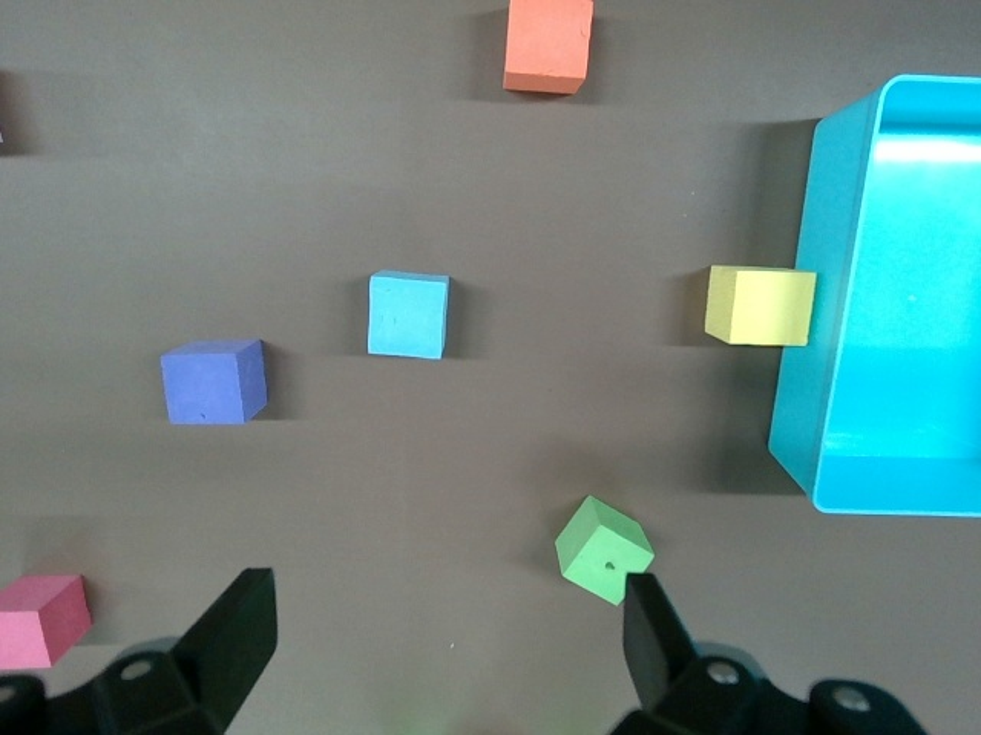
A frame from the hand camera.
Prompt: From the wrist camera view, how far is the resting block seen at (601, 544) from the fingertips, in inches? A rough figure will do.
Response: Distance is 15 in.

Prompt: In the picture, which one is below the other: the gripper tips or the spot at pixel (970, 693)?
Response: In the picture, the spot at pixel (970, 693) is below the gripper tips.

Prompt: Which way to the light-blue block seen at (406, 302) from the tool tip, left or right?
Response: Left, I think.

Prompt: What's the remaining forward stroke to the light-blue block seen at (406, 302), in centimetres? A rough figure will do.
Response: The light-blue block seen at (406, 302) is 32 cm ahead.

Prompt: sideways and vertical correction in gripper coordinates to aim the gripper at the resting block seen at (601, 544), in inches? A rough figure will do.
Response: To center the resting block seen at (601, 544) on the tool axis, the gripper moves 4 in right and 5 in down.

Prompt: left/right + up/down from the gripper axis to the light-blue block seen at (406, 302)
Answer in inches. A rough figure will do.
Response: Aligning the claw with the light-blue block seen at (406, 302) in the tool frame takes 2 in left and 3 in up.

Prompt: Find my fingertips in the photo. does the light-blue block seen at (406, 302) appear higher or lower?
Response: In the photo, the light-blue block seen at (406, 302) appears higher than the fingertips.

